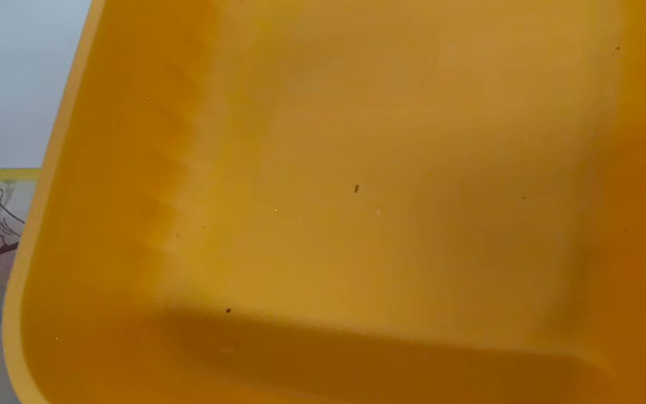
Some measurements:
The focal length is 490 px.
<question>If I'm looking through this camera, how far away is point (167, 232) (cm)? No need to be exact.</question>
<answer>approximately 26 centimetres</answer>
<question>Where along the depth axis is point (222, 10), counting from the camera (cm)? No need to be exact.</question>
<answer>approximately 30 centimetres</answer>
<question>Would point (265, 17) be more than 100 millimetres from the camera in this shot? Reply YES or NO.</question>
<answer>YES</answer>
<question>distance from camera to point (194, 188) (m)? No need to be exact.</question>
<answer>approximately 0.27 metres</answer>
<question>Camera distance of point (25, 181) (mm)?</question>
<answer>approximately 319 millimetres</answer>
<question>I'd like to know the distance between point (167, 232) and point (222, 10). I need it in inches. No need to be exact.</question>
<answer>approximately 5 inches</answer>
